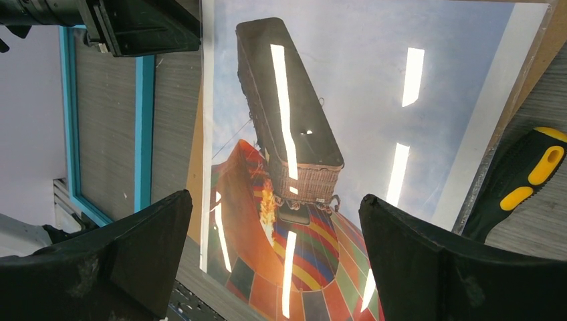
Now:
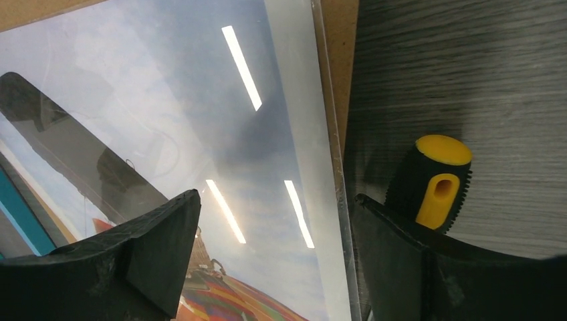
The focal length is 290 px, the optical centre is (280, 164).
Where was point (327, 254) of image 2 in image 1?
[449, 205]
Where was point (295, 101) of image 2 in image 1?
[490, 87]
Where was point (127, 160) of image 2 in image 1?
[320, 98]
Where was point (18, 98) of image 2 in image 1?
[264, 34]
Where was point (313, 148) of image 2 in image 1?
[485, 120]
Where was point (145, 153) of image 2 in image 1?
[343, 96]
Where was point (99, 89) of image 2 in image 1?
[342, 45]
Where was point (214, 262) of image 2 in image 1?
[335, 198]
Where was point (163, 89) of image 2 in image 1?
[395, 57]
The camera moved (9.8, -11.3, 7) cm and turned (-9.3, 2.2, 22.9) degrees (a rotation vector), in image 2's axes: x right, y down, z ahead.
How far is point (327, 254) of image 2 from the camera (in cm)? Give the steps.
Match in image 1: (449, 205)
Lens distortion: small
Without the rotation = (449, 205) rotated by (9.3, -2.2, -22.9) degrees = (429, 93)
Shift in y = 93 - 254 = -161 px
Pixels from centre = 93 - 164 = -71 px
Depth = (focal length * move down - pixels from centre * move ahead) / shift = (290 * (-11.3) - (-71) * 7) / (-161) = (-3277 - (-497)) / (-161) = -2780 / (-161) = 17.3 cm
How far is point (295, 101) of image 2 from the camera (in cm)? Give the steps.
Match in image 1: (490, 87)
Lens distortion: small
Without the rotation = (490, 87) rotated by (9.3, -2.2, -22.9) degrees = (432, -42)
Shift in y = -42 - 101 = -143 px
Pixels from centre = -42 - 164 = -206 px
Depth = (focal length * move down - pixels from centre * move ahead) / shift = (290 * (-11.3) - (-206) * 7) / (-143) = (-3277 - (-1442)) / (-143) = -1835 / (-143) = 12.8 cm
